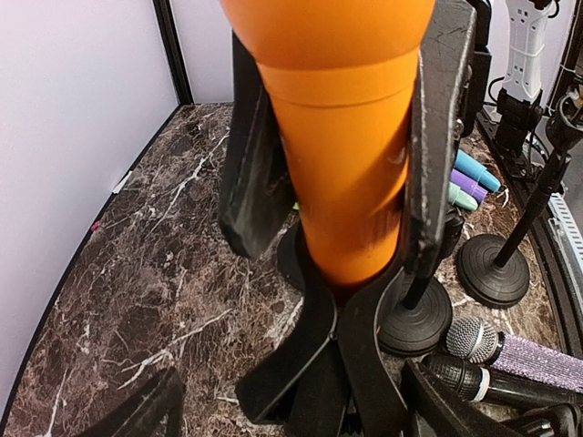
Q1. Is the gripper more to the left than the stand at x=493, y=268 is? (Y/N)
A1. Y.

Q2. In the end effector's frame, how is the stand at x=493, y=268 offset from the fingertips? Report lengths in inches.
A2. 10.3 right, then 4.1 down, then 8.6 forward

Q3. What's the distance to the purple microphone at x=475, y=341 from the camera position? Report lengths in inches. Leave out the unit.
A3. 10.0

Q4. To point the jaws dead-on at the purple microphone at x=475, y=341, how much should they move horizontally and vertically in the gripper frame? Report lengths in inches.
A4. 7.3 right, then 5.0 down

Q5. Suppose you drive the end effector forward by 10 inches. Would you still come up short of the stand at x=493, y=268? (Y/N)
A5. N.

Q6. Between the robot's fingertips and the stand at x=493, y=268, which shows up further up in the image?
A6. The stand at x=493, y=268.

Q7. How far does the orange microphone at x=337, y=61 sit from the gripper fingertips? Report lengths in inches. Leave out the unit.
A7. 3.6

